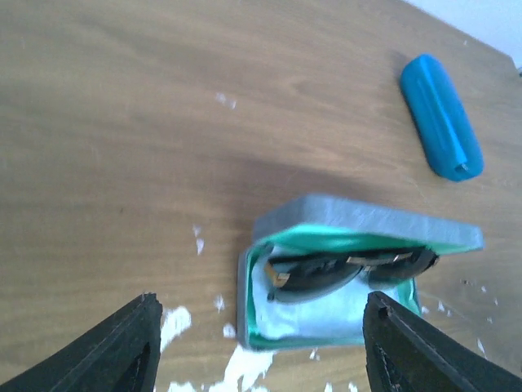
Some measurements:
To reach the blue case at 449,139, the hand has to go right.
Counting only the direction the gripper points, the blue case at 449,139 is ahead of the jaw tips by 0.271 metres.
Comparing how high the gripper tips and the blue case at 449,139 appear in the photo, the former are lower.
